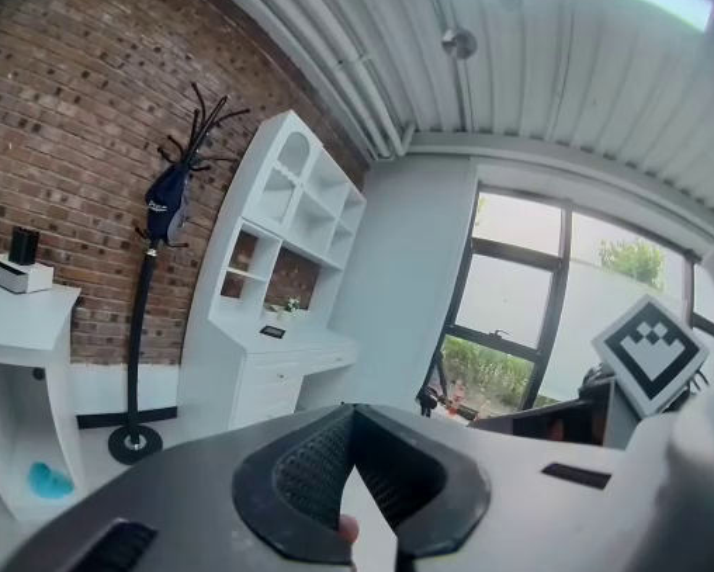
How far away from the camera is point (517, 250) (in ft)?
5.558

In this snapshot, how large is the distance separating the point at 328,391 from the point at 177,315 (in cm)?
120.7

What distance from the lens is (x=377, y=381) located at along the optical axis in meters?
1.676

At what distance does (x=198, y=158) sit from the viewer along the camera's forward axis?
0.711 metres

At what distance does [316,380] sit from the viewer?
64.00 inches

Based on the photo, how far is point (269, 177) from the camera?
3.387 ft

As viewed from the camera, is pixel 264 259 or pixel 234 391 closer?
pixel 234 391

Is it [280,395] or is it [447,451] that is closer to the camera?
[447,451]

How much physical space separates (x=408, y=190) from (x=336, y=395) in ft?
6.413

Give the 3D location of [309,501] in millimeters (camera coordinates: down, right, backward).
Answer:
(85, -18, -58)

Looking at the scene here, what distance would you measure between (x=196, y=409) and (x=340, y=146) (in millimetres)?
2244

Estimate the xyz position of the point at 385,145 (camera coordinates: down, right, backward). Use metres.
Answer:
(-1.340, 0.280, -1.840)

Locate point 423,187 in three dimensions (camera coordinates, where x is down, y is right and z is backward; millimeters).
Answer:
(-939, 633, -1902)

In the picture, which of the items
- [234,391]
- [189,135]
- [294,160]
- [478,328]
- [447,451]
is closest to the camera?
[447,451]

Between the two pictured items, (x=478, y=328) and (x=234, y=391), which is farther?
(x=478, y=328)

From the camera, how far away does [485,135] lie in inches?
64.64

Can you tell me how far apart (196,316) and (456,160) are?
2.434 metres

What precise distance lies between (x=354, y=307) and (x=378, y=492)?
1820 mm

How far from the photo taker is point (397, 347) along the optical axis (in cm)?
168.0

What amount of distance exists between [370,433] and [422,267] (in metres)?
1.764

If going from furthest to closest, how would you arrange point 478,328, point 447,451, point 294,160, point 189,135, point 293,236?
1. point 478,328
2. point 293,236
3. point 294,160
4. point 189,135
5. point 447,451

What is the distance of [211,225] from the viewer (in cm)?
103.6

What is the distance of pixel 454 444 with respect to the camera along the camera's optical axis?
6.2cm
